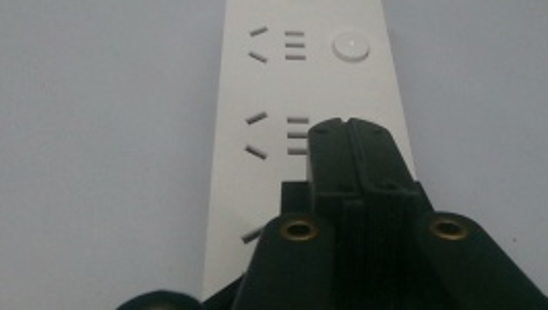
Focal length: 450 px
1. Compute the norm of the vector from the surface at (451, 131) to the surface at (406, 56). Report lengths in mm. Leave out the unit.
46
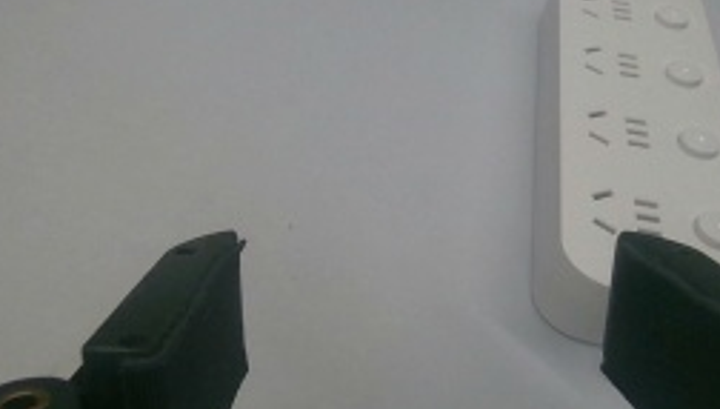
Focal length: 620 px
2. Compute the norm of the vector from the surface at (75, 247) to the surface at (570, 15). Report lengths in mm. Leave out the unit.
221
